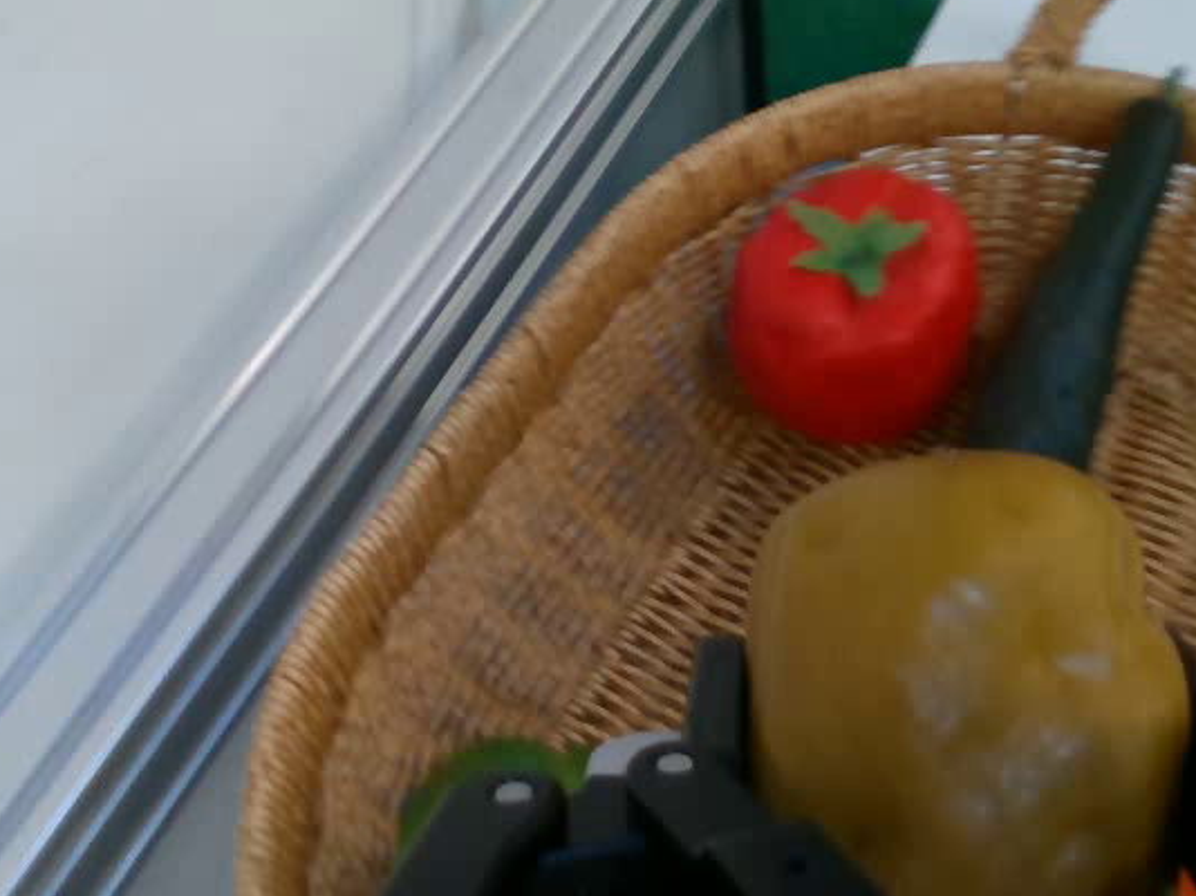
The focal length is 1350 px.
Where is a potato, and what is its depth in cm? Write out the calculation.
Pixel: (950, 688)
Opposite edges: (753, 680), (1183, 680)
Span in pixels = 1183 - 753 = 430 px
Real span ≈ 4.8 cm
Depth = focal length × real span / span in pixels = 1350 × 4.8 / 430 = 15.1 cm
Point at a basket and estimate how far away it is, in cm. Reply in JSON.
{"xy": [482, 509], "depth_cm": 35.7}
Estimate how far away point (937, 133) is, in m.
0.404
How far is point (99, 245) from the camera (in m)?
0.444
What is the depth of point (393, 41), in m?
0.554
